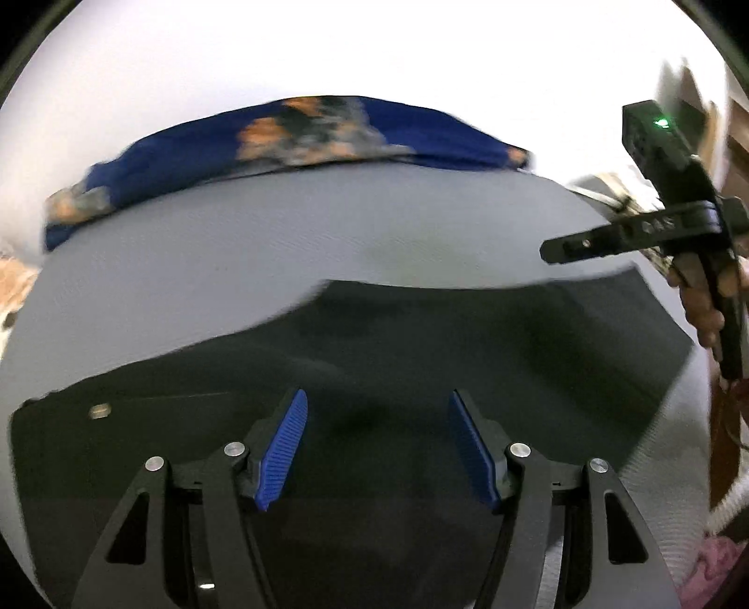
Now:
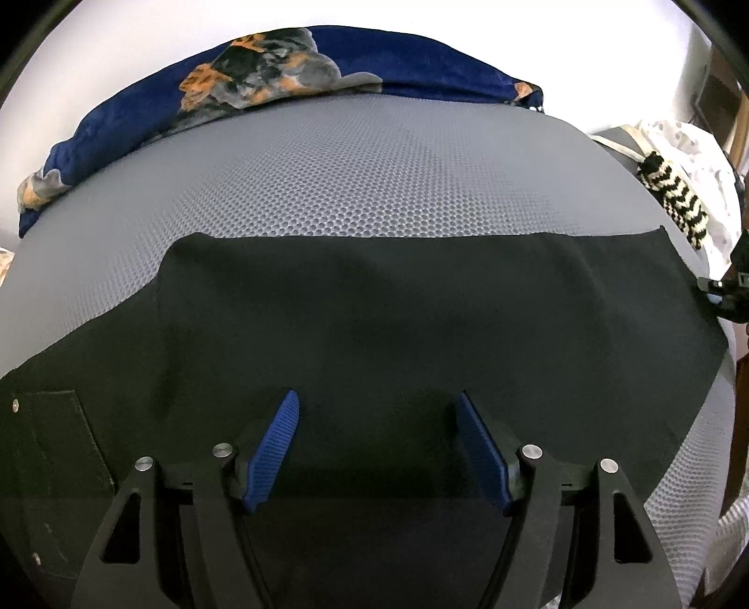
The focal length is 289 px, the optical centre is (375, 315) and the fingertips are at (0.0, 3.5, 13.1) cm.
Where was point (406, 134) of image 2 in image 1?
[428, 199]
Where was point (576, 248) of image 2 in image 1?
[568, 290]
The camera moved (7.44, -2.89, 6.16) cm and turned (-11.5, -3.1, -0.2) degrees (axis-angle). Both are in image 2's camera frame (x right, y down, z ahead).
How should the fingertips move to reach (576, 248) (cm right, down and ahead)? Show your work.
Match in image 1: (568, 290)
Lens distortion: too large to triangulate
Depth by eye ≈ 18.8 cm
Right of the camera ≈ 16.3 cm
Down from the camera ≈ -5.4 cm
From the fingertips = (right, down, depth) - fingertips = (16.3, -5.4, 18.8) - (0.0, 3.5, 13.1) = (16.3, -8.9, 5.7) cm
If I closed now, would that point be between the fingertips? no
